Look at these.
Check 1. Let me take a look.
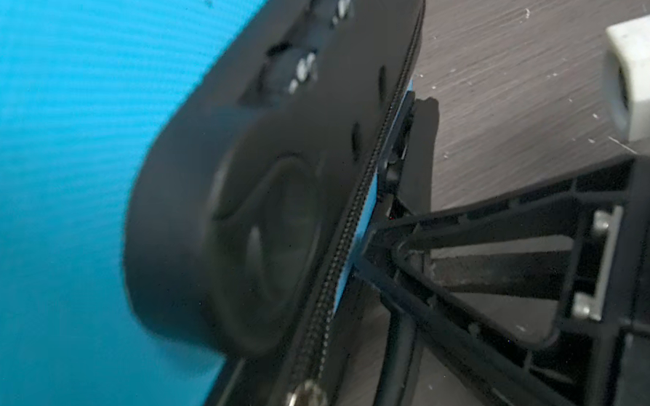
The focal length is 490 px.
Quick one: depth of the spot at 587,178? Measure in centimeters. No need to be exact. approximately 13 centimetres
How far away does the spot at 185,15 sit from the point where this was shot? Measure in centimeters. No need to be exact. approximately 7 centimetres
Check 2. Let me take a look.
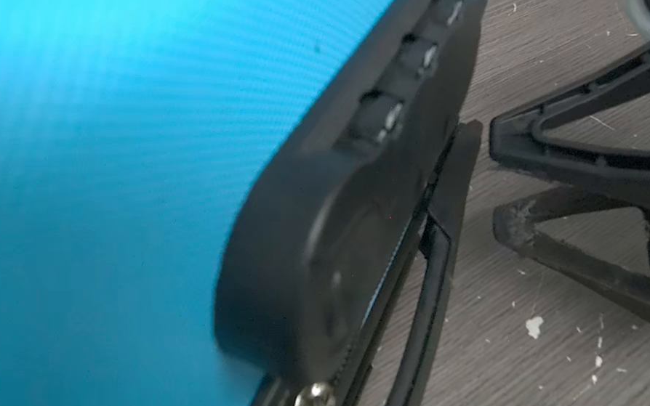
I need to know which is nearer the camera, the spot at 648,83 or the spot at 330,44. the spot at 330,44
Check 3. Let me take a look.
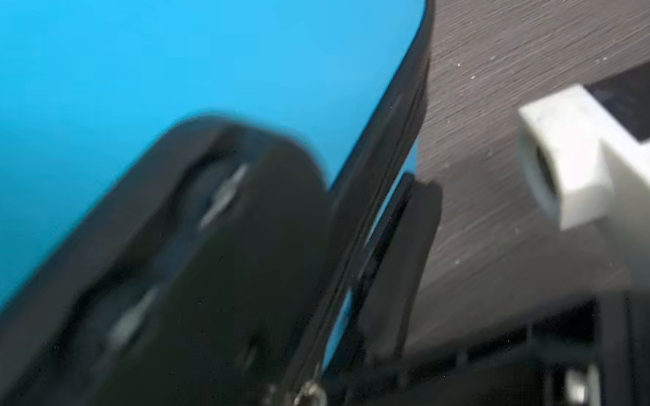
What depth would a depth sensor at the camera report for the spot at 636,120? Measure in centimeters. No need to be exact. approximately 13 centimetres
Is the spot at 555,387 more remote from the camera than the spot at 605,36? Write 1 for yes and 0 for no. 0
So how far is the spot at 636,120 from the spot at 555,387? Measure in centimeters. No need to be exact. approximately 7 centimetres
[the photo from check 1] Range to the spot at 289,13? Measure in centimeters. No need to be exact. approximately 8 centimetres
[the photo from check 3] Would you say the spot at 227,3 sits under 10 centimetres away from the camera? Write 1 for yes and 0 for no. 1
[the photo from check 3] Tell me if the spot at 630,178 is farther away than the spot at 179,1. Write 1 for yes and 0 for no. 1
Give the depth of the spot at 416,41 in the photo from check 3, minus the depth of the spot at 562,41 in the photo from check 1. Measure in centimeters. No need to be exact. -22 centimetres
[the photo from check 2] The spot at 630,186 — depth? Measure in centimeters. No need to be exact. approximately 14 centimetres
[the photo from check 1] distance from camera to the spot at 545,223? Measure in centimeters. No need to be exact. approximately 13 centimetres
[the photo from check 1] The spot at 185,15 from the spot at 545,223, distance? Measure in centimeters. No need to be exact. approximately 11 centimetres
